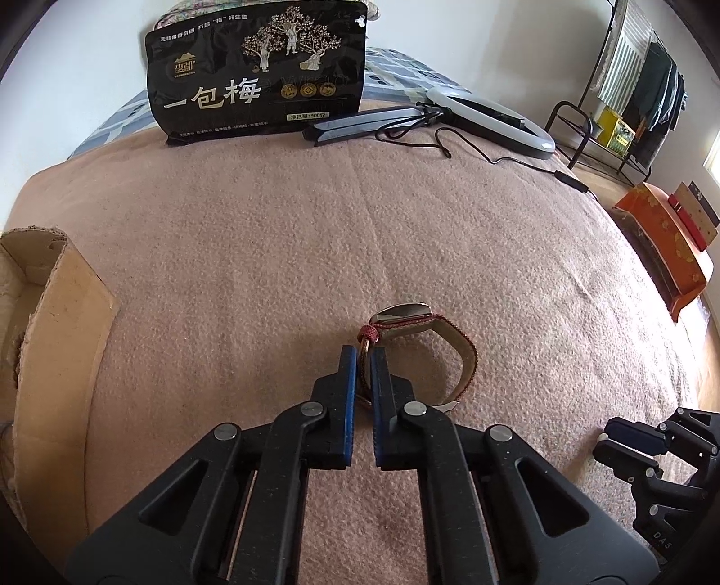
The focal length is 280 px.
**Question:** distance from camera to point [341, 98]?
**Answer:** 24.6 cm.

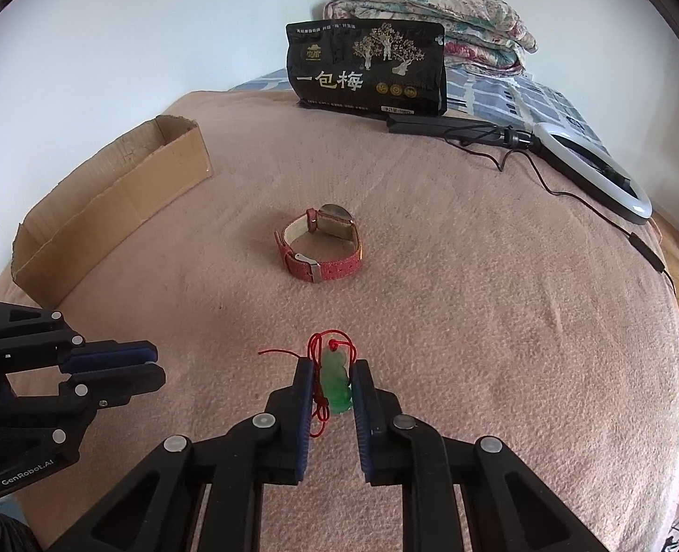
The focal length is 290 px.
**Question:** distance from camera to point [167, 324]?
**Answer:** 17.4 cm.

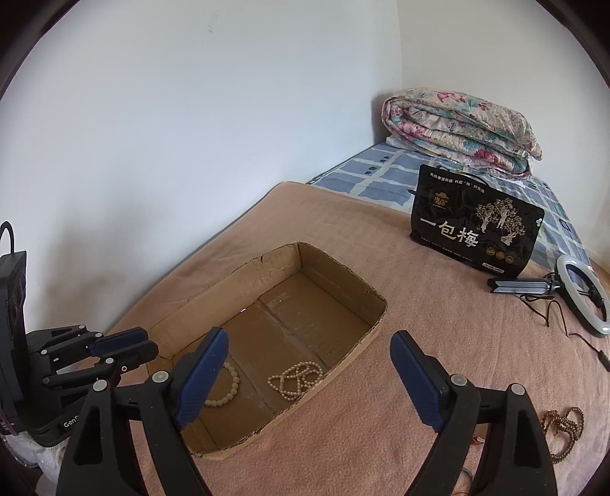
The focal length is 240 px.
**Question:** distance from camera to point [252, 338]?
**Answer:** 28.9 cm.

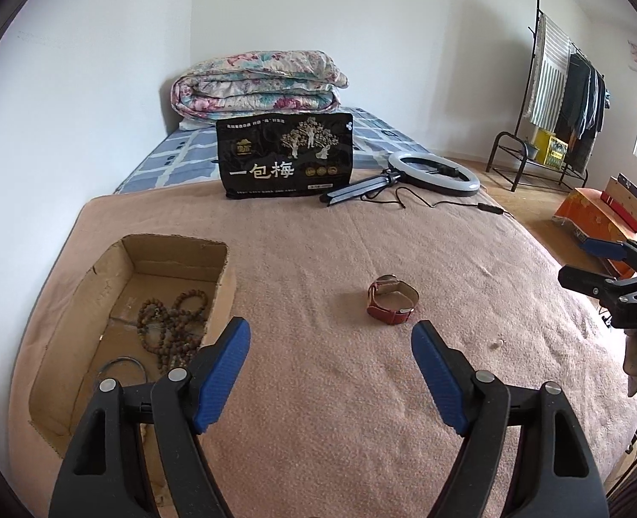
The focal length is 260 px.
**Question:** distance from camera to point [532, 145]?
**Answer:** 135.9 cm.

